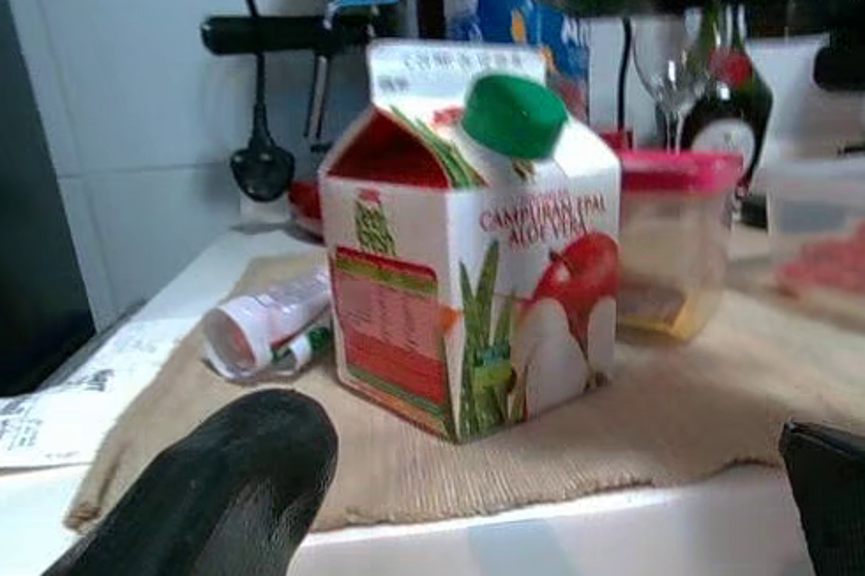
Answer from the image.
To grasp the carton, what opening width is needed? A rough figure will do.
Roughly 9 cm.
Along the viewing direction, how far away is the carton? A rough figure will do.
It's 19 cm away.
